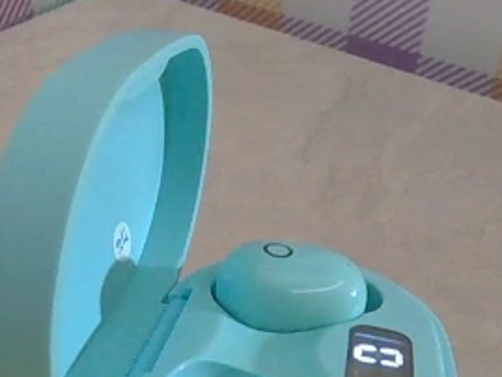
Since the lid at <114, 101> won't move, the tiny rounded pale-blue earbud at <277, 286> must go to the left in the image to meet it.
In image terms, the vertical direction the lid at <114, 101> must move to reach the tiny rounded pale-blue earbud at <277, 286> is down.
